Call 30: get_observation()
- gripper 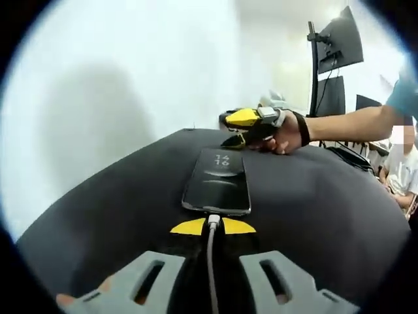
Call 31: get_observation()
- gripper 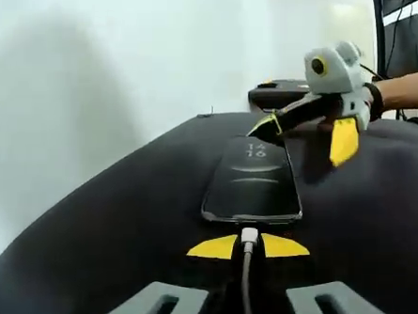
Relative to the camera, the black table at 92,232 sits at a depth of one hundred forty millimetres.
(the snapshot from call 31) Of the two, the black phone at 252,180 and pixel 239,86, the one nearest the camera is the black phone at 252,180.
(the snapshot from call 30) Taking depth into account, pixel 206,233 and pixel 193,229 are fifteen millimetres apart.
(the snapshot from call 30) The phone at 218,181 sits one hundred eighty-two millimetres from the camera.
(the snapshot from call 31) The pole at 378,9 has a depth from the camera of three hundred fifty-nine millimetres.
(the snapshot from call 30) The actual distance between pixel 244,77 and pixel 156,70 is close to one thousand eight hundred forty-seven millimetres.
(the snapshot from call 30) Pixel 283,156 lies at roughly two hundred ninety-one millimetres from the camera.
